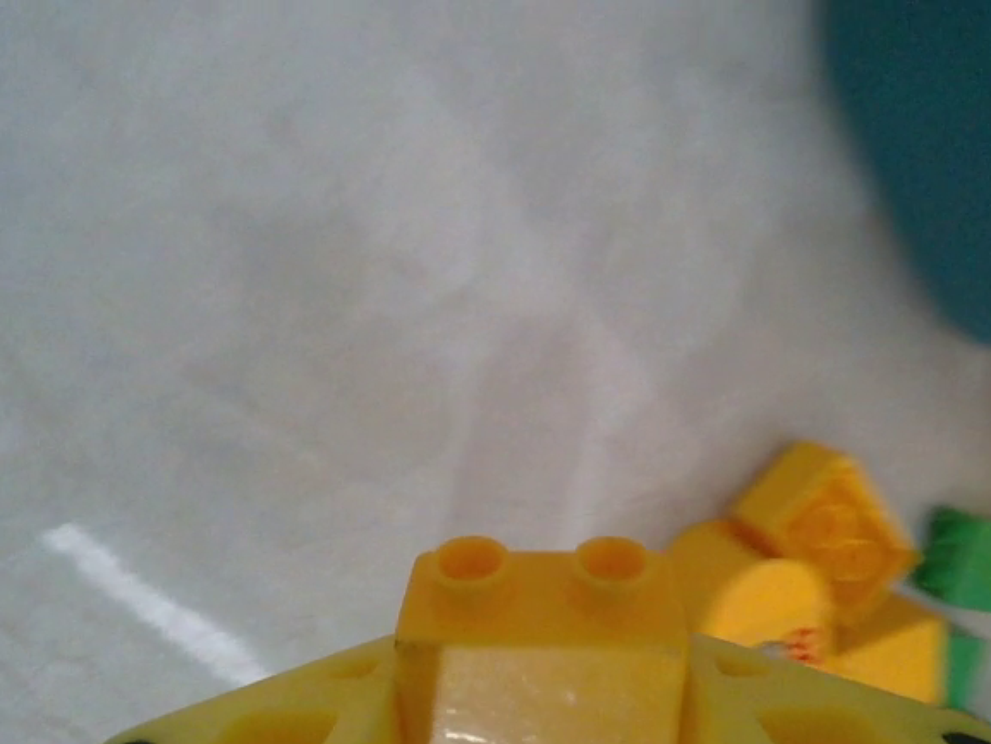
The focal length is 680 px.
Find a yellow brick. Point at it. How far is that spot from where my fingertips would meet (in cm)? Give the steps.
Where the fingertips would meet: pixel (545, 669), depth ≈ 9.3 cm
Yellow brick: pixel (814, 511), depth ≈ 19.1 cm
Forward = object depth - fingertip depth = 19.1 - 9.3 = 9.8 cm
Right of the fingertips ≈ 7.7 cm
Down from the fingertips ≈ -0.8 cm
Distance = √(forward² + right² + down²) = √(9.8² + 7.7² + (-0.8)²) = 12.5 cm
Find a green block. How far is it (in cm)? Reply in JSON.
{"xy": [979, 566], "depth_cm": 22.6}
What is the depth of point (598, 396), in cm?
18.4
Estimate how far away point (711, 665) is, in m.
0.078
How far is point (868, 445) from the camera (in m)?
0.219
